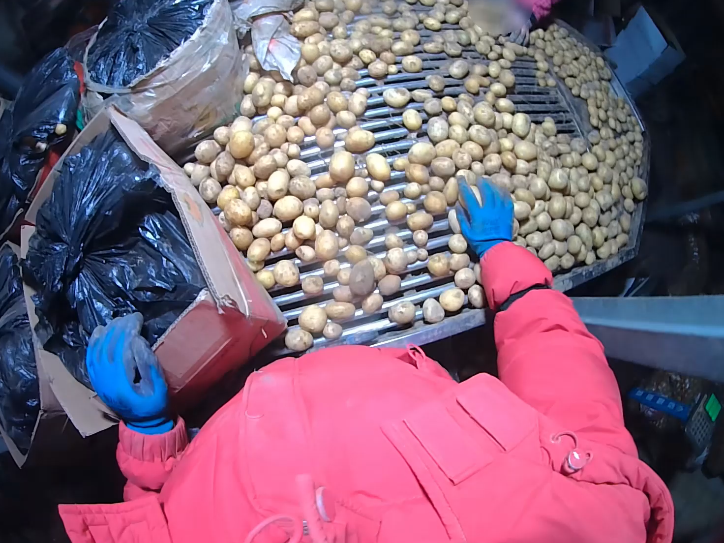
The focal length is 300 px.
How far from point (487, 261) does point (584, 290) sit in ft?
0.962

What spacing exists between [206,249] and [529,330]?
38.8 cm

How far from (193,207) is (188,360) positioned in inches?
6.93

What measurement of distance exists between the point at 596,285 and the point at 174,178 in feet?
2.665

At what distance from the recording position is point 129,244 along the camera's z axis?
29.9cm

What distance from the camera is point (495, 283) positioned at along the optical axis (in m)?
0.430

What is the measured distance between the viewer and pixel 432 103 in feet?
1.847

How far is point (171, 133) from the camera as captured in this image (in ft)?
1.479

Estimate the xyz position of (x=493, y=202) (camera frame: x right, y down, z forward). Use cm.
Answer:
(23.3, -12.0, 49.0)

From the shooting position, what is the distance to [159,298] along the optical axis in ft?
0.958

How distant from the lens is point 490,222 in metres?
0.494

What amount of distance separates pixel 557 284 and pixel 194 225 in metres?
0.639

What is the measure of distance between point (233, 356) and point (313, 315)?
0.612ft

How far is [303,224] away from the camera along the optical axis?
527 mm

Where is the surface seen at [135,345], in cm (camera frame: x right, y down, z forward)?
(-21.9, 7.4, 22.8)

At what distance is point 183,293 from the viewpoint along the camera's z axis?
0.949ft

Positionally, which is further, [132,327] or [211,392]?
[211,392]

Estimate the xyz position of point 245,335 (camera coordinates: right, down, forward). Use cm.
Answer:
(-14.0, 7.8, 34.2)

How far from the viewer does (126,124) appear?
1.063ft
